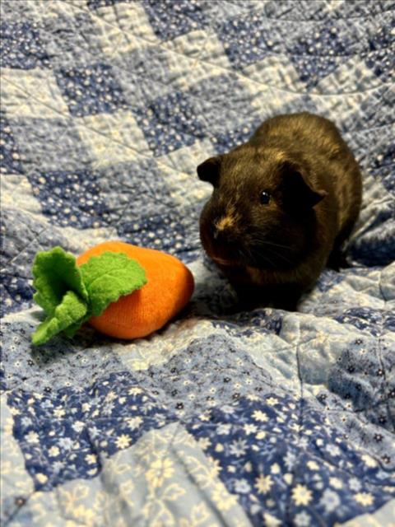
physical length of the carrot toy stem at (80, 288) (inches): 2.7
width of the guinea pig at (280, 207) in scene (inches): 4.5
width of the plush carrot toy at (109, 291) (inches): 2.4
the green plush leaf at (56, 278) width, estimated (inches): 1.2
